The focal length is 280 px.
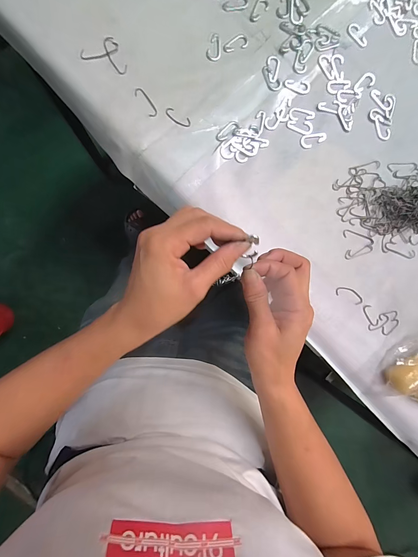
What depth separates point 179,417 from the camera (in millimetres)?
320

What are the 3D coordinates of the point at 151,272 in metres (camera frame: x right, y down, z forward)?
(-0.042, -0.005, 0.203)

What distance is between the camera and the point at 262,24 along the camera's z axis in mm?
384

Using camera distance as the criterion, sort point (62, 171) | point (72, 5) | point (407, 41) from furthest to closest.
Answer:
1. point (62, 171)
2. point (407, 41)
3. point (72, 5)

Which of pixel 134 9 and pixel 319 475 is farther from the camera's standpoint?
pixel 134 9

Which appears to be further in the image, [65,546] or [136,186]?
[136,186]

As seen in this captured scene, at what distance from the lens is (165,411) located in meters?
0.322

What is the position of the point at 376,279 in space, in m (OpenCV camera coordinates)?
(0.238, 0.002, 0.390)

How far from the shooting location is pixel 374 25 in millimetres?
400

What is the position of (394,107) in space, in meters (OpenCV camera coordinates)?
(0.270, -0.249, 0.400)

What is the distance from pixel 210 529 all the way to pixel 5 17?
587 mm

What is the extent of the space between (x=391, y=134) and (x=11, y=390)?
21.82 inches

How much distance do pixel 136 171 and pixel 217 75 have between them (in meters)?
0.171

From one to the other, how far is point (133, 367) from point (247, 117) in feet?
1.222

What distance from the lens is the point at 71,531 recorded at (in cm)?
16.9

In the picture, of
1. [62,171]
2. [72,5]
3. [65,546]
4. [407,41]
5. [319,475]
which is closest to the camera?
[65,546]

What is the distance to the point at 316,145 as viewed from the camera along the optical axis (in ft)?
1.273

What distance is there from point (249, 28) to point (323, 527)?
59.2 cm

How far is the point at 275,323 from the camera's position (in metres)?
0.238

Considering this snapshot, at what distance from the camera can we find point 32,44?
0.350 meters

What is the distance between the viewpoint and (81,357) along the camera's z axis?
0.755ft

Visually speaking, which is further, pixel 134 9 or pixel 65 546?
pixel 134 9

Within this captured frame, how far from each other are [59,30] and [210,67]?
195 millimetres
